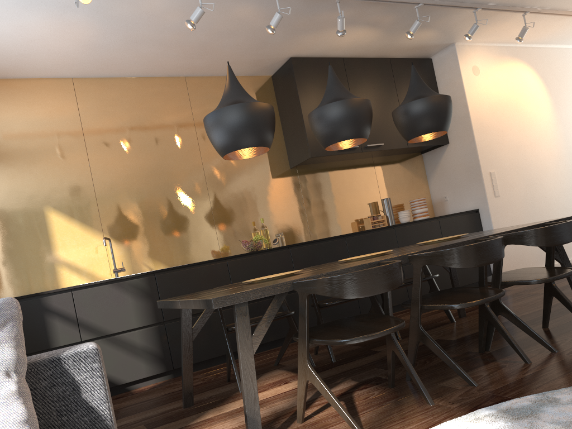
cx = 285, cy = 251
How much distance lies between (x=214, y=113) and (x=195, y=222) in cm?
236

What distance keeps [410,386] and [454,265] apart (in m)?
0.68

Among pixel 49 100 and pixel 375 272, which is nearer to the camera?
pixel 375 272

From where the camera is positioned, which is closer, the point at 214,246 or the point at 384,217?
the point at 214,246

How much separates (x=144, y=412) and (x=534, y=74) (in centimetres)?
602

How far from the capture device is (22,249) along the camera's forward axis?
13.9ft

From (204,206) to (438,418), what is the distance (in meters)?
3.46

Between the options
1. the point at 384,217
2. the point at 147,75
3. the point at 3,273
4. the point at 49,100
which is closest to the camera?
the point at 3,273

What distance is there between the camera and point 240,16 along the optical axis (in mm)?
4042

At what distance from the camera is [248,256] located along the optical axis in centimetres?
440

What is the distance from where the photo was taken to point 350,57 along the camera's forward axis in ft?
17.7

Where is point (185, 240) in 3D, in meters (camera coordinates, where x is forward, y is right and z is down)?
(4.86, -0.99, -0.11)

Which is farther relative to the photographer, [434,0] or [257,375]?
[434,0]

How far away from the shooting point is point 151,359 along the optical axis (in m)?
3.93

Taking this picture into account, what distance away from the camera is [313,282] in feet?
6.98

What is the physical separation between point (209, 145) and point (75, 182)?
53.6 inches

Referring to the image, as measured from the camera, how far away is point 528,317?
11.8ft

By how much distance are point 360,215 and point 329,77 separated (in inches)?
112

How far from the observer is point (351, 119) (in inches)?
117

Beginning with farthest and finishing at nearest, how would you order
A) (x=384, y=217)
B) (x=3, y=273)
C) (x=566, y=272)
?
(x=384, y=217), (x=3, y=273), (x=566, y=272)

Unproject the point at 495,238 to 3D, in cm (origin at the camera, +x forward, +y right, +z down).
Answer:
(245, 104, -6)

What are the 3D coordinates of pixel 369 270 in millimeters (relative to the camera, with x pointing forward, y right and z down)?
(2076, 351, 80)

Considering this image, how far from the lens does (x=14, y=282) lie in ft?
13.7
